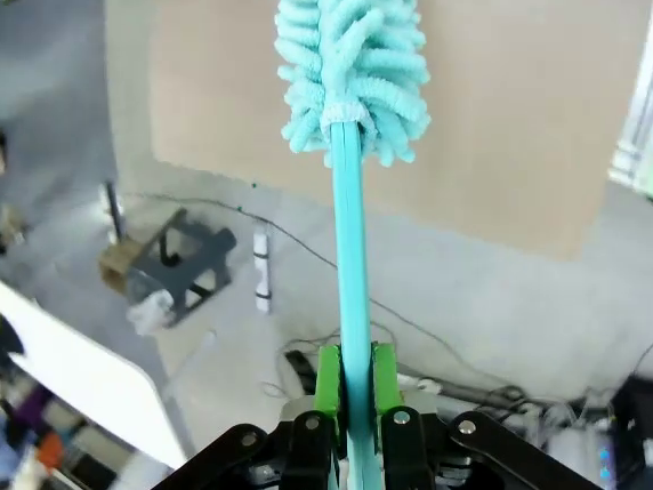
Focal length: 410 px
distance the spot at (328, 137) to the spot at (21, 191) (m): 3.12
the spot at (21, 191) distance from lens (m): 2.35
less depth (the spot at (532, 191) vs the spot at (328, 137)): spot at (328, 137)
